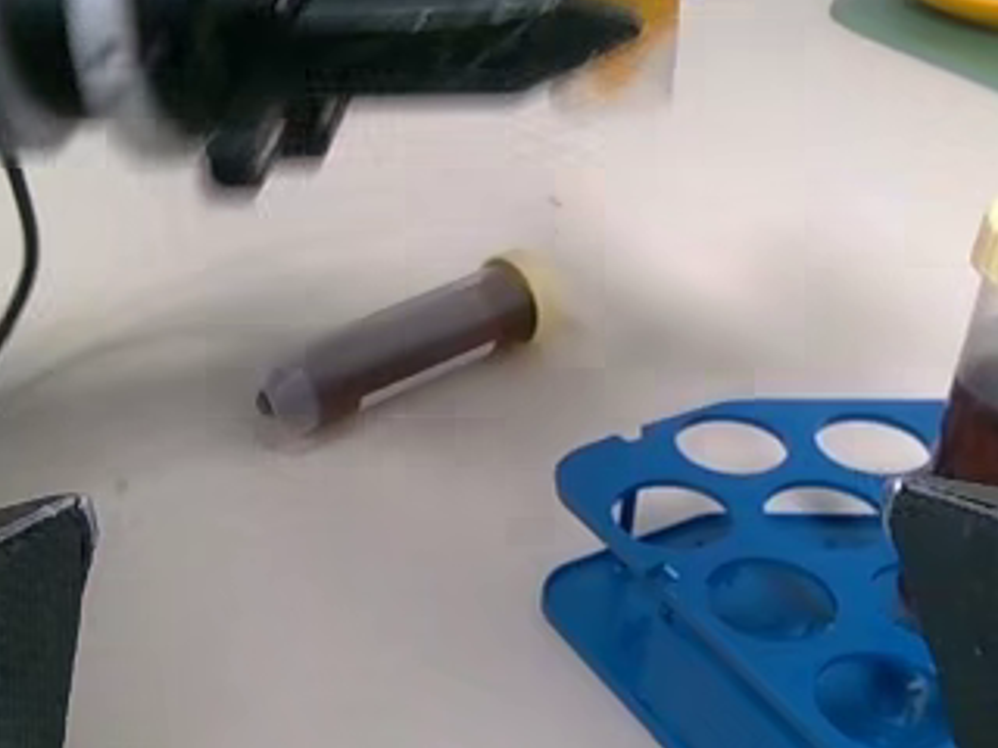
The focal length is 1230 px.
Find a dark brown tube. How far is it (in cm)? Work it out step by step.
Position in the image: (397, 344)
Opposite edges: (380, 309), (413, 380)
Size in the image = √((413 − 380)² + (380 − 309)²) = 78 px
True size ≈ 2.6 cm
Depth = focal length × true size / size in the image = 1230 × 2.6 / 78 = 41.0 cm
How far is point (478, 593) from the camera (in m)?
0.33
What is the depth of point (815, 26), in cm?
74.7
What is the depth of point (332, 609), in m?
0.33
